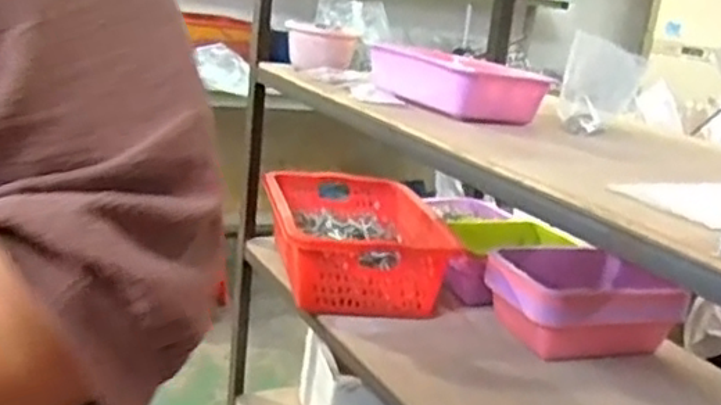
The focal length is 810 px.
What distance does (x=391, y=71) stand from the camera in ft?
4.69

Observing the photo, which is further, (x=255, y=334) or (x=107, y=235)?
(x=255, y=334)

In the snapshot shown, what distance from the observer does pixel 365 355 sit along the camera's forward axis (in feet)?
4.03

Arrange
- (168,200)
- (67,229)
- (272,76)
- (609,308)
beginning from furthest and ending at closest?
1. (272,76)
2. (609,308)
3. (168,200)
4. (67,229)

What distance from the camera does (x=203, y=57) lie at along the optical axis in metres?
2.83

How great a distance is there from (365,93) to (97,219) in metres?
1.07

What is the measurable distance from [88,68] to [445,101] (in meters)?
1.10

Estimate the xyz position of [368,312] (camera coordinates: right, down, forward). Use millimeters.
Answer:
(13, 190, 1389)

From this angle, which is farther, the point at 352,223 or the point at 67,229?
the point at 352,223

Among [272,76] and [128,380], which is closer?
[128,380]

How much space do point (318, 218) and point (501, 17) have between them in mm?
683

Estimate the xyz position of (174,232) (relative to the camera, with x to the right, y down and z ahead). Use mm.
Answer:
(-79, 13, 343)

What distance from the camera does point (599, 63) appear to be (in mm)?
1307

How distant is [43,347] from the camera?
12.21 inches

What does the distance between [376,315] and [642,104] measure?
108.4 centimetres

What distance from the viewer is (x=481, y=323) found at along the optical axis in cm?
141.8

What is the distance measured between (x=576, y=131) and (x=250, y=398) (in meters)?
0.93

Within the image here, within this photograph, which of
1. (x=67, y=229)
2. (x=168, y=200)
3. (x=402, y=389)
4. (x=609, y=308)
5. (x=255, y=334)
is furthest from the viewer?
(x=255, y=334)

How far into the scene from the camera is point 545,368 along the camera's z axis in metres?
1.27

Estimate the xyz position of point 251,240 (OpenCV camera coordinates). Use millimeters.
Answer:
(-228, 80, 1698)

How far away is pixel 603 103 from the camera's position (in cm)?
133.5

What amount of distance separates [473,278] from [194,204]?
1205 mm

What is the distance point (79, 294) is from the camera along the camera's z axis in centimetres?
31.6
